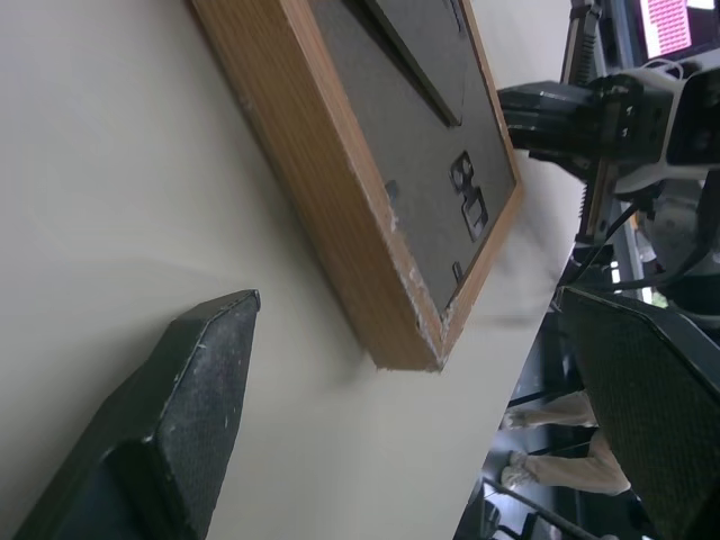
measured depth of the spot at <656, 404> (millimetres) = 68
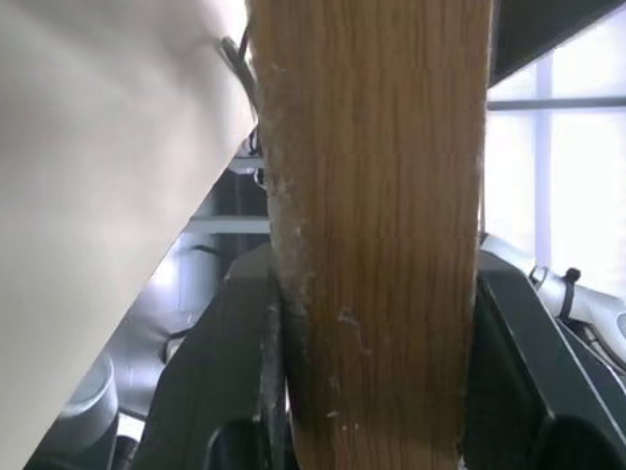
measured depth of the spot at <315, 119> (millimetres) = 62
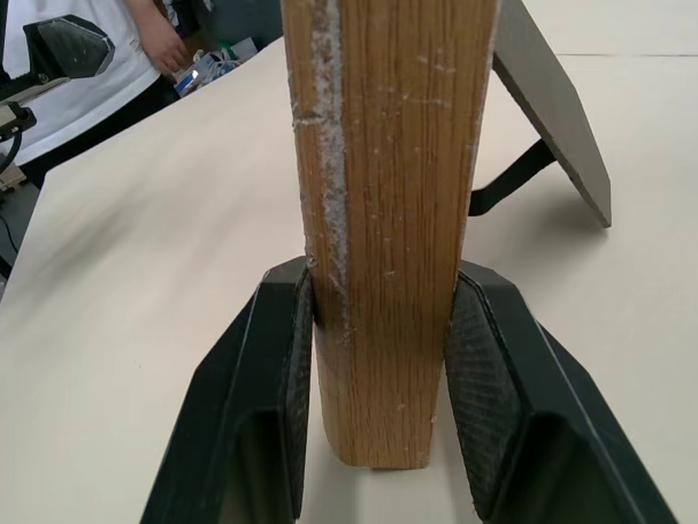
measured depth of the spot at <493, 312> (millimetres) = 70
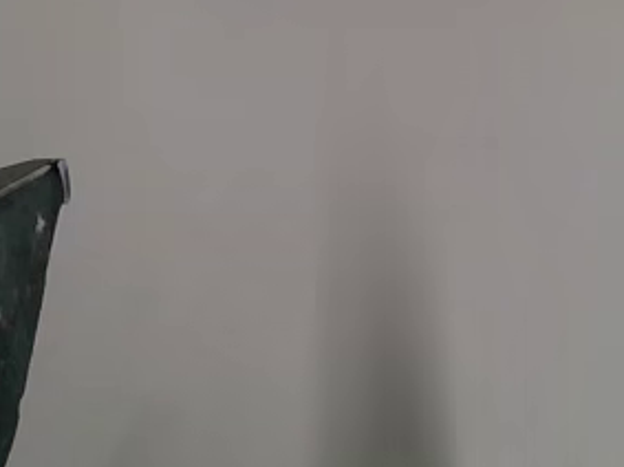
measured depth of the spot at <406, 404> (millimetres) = 134
